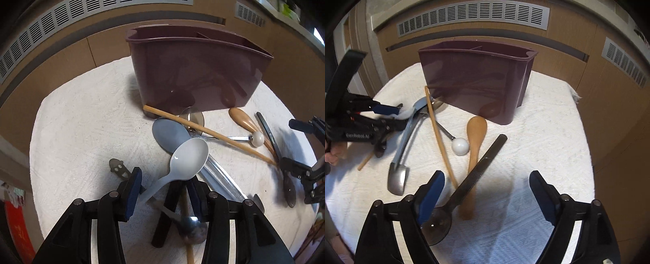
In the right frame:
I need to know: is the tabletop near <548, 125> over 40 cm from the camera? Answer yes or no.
No
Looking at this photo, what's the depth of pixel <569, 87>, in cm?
30.8
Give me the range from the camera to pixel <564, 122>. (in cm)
19.8
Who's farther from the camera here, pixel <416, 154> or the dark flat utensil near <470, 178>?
pixel <416, 154>
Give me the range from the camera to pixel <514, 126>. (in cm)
18.6
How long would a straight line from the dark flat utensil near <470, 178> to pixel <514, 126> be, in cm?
10.0
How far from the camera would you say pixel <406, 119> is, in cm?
17.4
